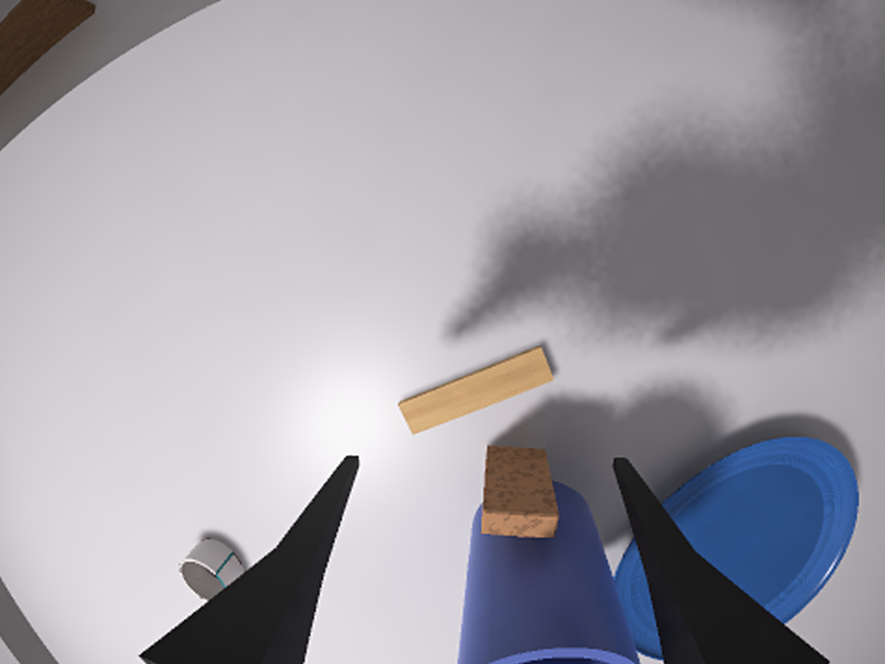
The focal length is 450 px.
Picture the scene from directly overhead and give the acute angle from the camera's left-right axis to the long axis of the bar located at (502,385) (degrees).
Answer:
24 deg
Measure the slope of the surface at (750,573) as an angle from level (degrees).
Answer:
0 deg
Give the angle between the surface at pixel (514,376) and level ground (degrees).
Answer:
0 deg
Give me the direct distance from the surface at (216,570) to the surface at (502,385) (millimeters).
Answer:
206 mm
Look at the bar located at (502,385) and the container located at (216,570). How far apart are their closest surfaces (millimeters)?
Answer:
157 mm
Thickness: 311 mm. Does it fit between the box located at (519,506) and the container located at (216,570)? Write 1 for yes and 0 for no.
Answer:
0
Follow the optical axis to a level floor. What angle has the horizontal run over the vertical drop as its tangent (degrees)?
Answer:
13 deg
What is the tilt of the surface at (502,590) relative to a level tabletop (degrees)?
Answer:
90 deg
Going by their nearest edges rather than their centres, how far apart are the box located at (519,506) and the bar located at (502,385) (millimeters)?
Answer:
19 mm
